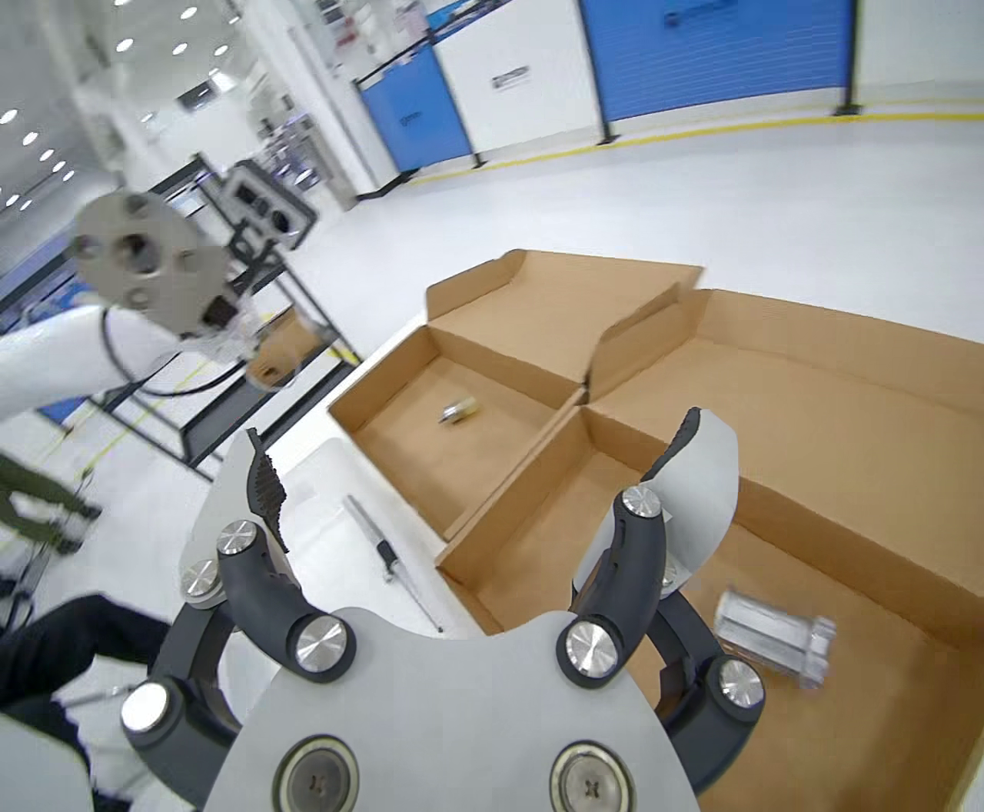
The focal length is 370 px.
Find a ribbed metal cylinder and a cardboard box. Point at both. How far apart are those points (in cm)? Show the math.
Ribbed metal cylinder: at (769, 633), depth ~ 21.9 cm
Cardboard box: at (846, 460), depth ~ 26.1 cm
Difference across the image ~ 14.0 cm
Depth difference = 26.1 - 21.9 = 4.2 cm
Straight-line distance = sqrt(difference across the image**2 + depth difference**2) = sqrt(14.0**2 + 4.2**2) = 14.6 cm
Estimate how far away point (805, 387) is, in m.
0.336
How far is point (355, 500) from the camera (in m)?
0.498
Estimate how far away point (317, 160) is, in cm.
399.3
